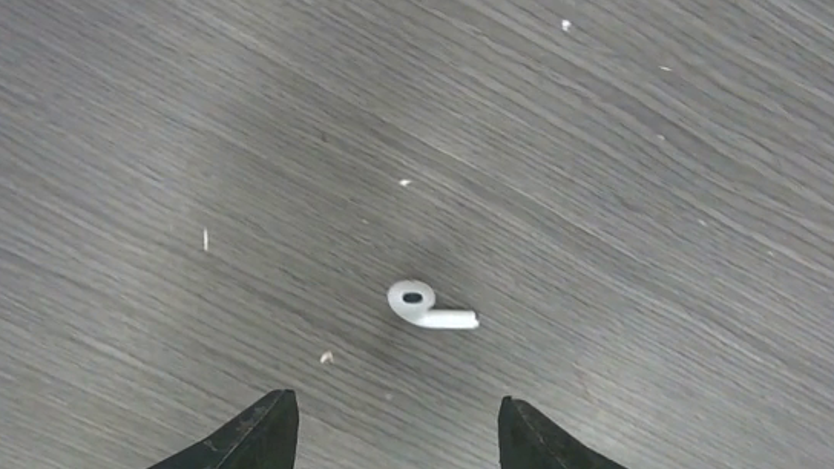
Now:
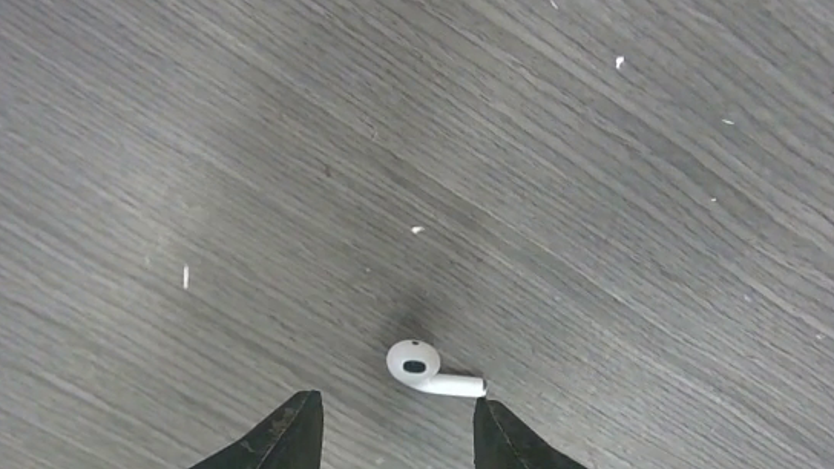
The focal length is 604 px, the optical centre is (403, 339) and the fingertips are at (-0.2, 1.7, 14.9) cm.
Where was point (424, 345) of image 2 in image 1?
[419, 283]
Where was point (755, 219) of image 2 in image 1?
[702, 154]
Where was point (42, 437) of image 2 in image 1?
[84, 397]
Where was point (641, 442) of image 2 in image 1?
[622, 361]
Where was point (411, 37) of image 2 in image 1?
[387, 17]
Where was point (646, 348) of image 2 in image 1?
[618, 275]
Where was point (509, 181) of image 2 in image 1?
[481, 133]
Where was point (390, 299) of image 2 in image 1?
[386, 246]
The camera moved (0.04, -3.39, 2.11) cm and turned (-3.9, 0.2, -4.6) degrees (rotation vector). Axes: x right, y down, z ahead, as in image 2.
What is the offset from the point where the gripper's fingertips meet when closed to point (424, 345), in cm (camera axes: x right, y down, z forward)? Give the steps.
In image 1: (419, 283)
Lens distortion: small
Without the rotation = (419, 283) rotated by (3.9, -0.2, 4.6) degrees = (423, 243)
Shift in y = 243 - 345 = -102 px
Pixels from centre = 243 - 339 = -96 px
Depth = (focal length * move down - pixels from centre * move ahead) / shift = (604 * (-3.39) - (-96) * 2.11) / (-102) = (-2047.56 - (-202.56)) / (-102) = -1845 / (-102) = 18.1 cm
Right of the camera = (x - centre x) * depth / focal length = (424 - 403) * 18.1 / 604 = 0.6 cm
Down from the camera = (y - centre y) * depth / focal length = (345 - 339) * 18.1 / 604 = 0.2 cm
Offset = (right, down, depth) - fingertips = (0.6, 0.2, 18.1) - (-0.2, 1.7, 14.9) = (0.8, -1.5, 3.2) cm
Between the fingers? no
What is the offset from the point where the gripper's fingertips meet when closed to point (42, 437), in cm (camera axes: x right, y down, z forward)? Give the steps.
In image 1: (84, 397)
Lens distortion: small
Without the rotation = (84, 397) rotated by (3.9, -0.2, 4.6) degrees = (80, 330)
Shift in y = 330 - 437 = -107 px
Pixels from centre = 330 - 339 = -9 px
Depth = (focal length * move down - pixels from centre * move ahead) / shift = (604 * (-3.39) - (-9) * 2.11) / (-107) = (-2047.56 - (-18.99)) / (-107) = -2028.57 / (-107) = 19.0 cm
Right of the camera = (x - centre x) * depth / focal length = (42 - 403) * 19.0 / 604 = -11.4 cm
Down from the camera = (y - centre y) * depth / focal length = (437 - 339) * 19.0 / 604 = 3.1 cm
Offset = (right, down, depth) - fingertips = (-11.4, 3.1, 19.0) - (-0.2, 1.7, 14.9) = (-11.2, 1.4, 4.1) cm
Between the fingers? no
